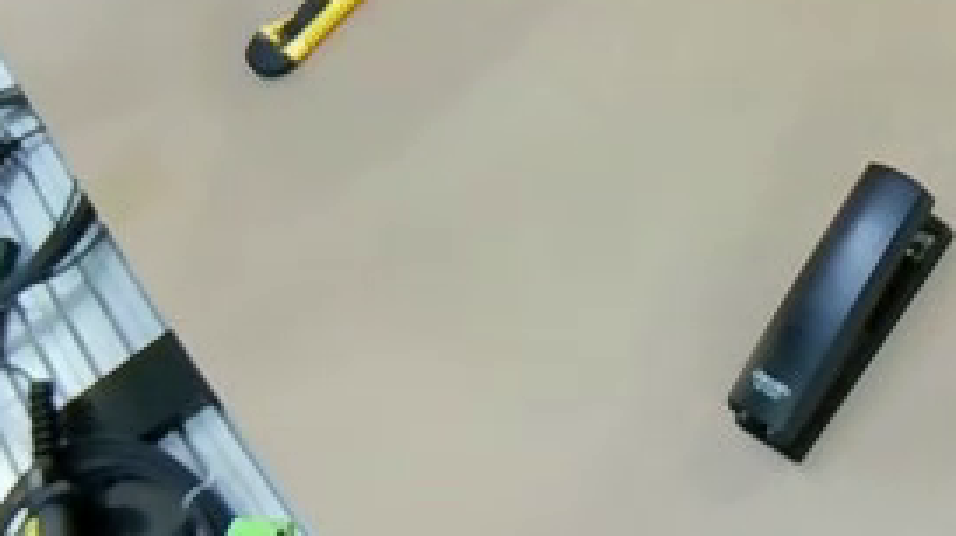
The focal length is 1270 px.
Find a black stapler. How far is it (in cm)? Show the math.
Location: (887, 239)
Edges: (760, 435), (919, 188)
Size in pixels = √((919 - 760)² + (435 - 188)²) = 294 px
True size ≈ 11.4 cm
Depth = focal length × true size / size in pixels = 1270 × 11.4 / 294 = 49.2 cm
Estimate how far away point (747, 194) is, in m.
0.572
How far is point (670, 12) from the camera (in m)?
0.637
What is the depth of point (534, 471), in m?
0.530
